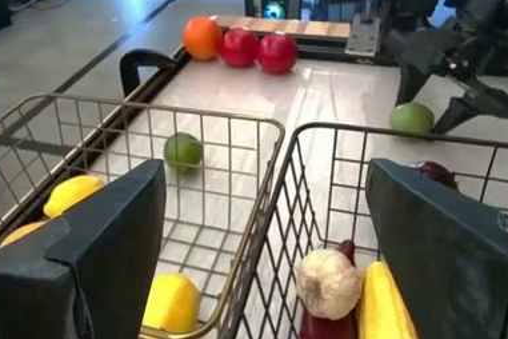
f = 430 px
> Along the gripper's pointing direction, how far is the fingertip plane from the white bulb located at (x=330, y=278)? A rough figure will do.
15 centimetres.
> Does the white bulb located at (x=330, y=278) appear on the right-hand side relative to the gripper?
Yes.
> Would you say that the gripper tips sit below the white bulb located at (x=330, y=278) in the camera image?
No.
